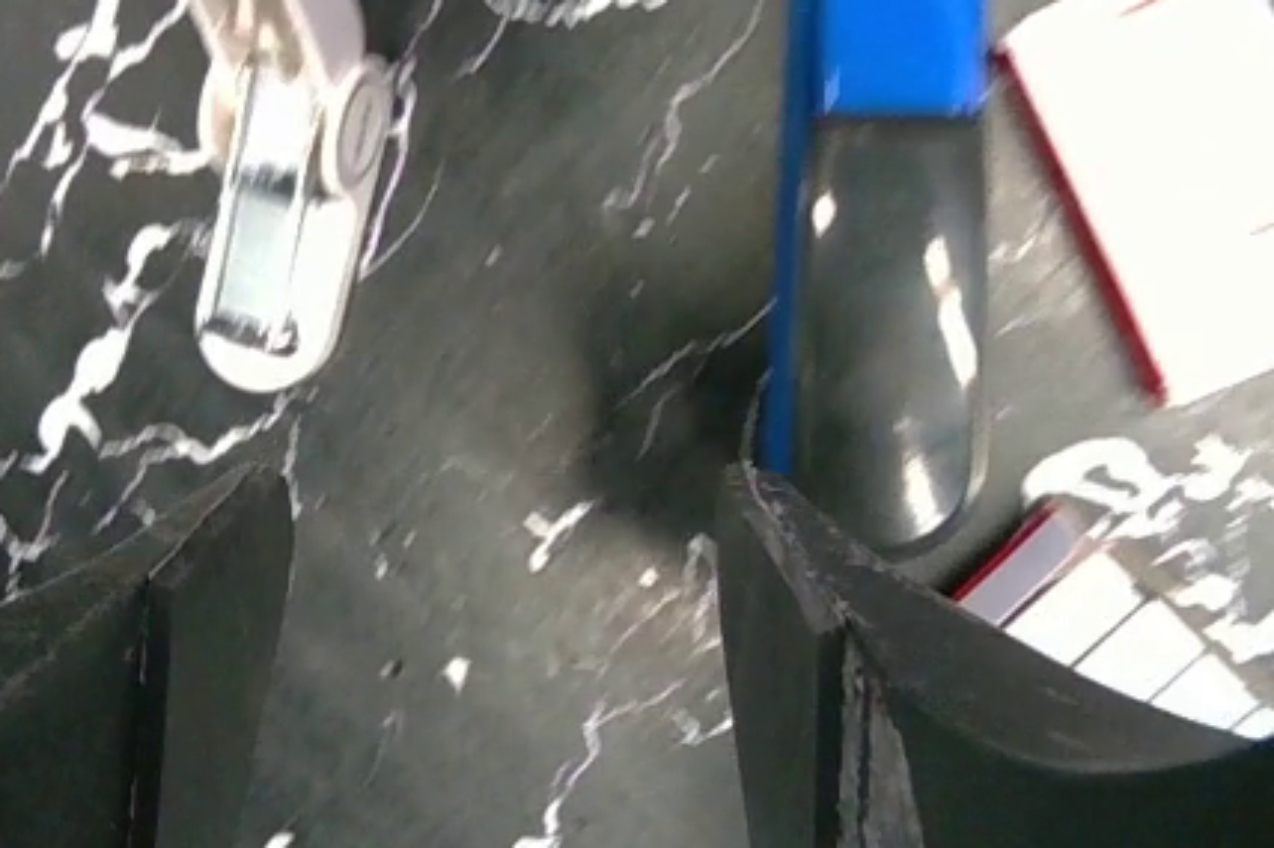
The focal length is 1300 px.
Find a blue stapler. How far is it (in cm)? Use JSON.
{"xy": [879, 316], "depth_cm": 17.8}
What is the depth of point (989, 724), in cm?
7.3
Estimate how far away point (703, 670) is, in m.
0.245
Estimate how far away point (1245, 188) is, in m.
0.207
